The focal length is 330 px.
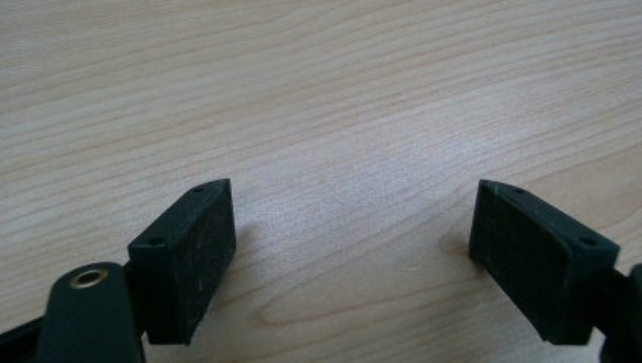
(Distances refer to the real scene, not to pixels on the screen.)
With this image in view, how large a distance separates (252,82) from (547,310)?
126 millimetres

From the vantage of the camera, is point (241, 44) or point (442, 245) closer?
point (442, 245)

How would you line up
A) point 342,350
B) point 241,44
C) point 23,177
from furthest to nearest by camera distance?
point 241,44 → point 23,177 → point 342,350

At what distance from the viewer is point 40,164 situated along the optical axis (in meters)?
0.121

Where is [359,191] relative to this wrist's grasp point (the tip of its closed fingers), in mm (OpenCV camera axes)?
(4, -4, 3)

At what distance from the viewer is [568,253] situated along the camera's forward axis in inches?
2.45

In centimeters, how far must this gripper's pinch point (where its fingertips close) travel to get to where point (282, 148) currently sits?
3.3

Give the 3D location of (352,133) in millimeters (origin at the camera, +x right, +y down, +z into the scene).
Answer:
(12, -19, 128)

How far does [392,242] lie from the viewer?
10.8 cm

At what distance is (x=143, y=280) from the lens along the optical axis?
0.205ft

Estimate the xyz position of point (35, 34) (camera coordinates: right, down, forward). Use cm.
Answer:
(-13.5, -7.0, 15.4)

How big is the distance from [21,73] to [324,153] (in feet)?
0.453

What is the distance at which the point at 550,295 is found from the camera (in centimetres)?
6.7

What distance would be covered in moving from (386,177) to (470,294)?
0.152 ft

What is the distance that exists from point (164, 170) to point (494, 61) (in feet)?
0.483

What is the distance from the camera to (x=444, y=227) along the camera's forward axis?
111 mm

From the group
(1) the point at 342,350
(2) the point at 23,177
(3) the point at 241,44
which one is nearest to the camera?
(1) the point at 342,350

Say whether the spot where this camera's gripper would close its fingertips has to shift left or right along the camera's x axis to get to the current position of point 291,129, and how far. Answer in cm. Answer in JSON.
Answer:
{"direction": "left", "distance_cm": 2.1}

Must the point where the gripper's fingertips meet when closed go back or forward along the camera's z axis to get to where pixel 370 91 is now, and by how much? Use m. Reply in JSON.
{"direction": "forward", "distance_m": 0.025}

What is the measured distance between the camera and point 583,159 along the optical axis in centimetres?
12.3

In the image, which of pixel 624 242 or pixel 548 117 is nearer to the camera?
pixel 624 242

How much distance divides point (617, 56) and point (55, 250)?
239 millimetres

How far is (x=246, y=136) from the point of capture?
127 mm

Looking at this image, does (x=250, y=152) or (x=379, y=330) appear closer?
(x=379, y=330)

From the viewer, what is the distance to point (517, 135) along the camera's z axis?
0.421ft

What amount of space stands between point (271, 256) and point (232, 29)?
0.113 metres

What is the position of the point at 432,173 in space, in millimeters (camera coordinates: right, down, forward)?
(41, -3, 120)
